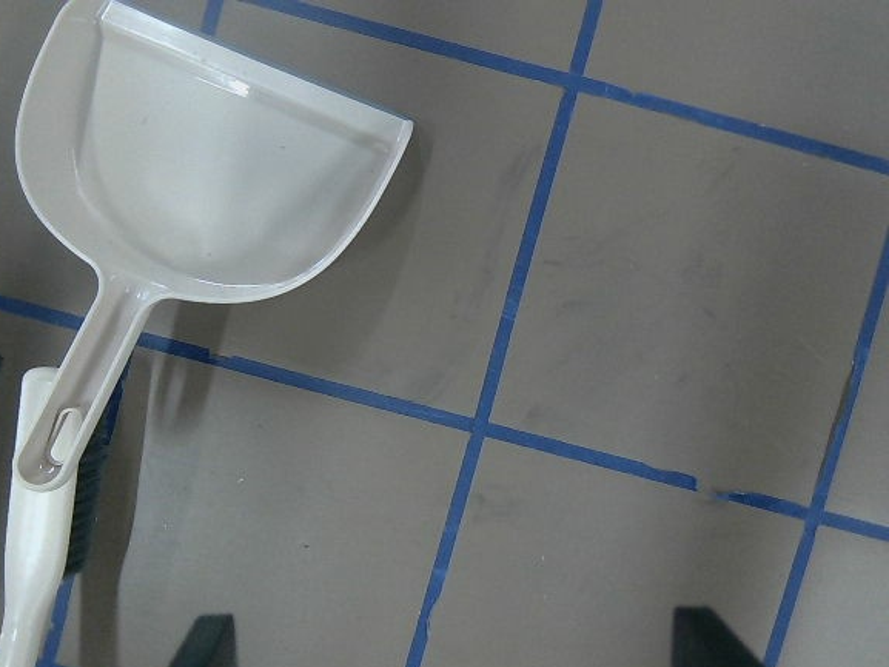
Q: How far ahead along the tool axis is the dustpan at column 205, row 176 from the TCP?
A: 328 millimetres.
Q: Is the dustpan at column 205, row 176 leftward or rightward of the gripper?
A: Left.
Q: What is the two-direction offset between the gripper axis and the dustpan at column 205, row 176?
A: Left 141 millimetres, up 157 millimetres.
